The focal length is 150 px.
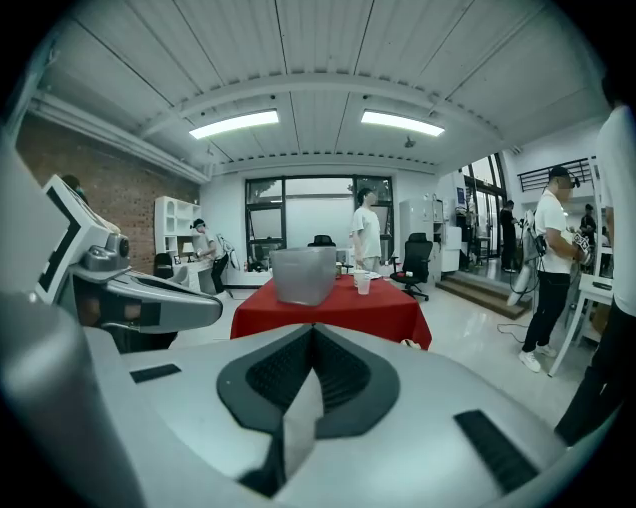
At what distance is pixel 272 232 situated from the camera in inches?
134.80

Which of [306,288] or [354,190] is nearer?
[306,288]

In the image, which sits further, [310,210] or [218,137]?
[310,210]

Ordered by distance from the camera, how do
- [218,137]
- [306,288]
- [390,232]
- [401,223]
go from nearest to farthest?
[306,288] → [218,137] → [401,223] → [390,232]

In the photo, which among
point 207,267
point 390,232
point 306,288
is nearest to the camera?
point 306,288

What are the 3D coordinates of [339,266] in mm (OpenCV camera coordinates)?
(149, 87, 1040)

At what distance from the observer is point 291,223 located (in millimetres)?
3369

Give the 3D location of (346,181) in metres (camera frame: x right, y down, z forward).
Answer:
(0.670, -1.700, 3.307)

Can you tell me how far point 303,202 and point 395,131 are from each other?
2317 millimetres

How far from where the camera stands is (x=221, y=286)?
2671 millimetres

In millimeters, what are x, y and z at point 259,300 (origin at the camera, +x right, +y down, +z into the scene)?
(-278, 222, 677)

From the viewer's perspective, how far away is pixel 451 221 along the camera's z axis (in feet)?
8.809

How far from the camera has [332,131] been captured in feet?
6.860

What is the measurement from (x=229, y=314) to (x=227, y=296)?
0.788 metres

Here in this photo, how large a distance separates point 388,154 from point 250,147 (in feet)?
9.287

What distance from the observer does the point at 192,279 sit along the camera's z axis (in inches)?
83.46

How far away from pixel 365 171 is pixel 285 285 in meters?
3.398

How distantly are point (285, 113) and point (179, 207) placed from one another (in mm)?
2434

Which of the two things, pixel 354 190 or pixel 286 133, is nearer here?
pixel 286 133

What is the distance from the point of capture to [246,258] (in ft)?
10.763

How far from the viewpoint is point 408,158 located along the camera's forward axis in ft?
9.157

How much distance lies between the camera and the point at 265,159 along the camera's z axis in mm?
2825

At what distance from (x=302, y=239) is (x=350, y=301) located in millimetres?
2849
